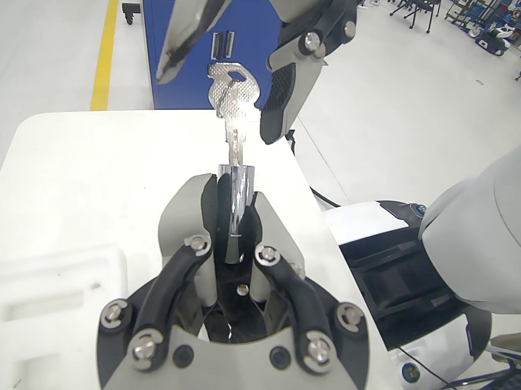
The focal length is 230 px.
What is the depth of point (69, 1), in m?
2.18
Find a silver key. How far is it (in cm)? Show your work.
Location: (232, 97)
Endpoints: (233, 62), (237, 164)
Apparent size = √((237 - 233)² + (164 - 62)²) = 102 px
True size ≈ 5.2 cm
Distance from the camera = focal length · true size / apparent size = 230 · 5.2 / 102 = 11.7 cm
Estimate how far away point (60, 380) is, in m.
0.24
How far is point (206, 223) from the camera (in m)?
0.09
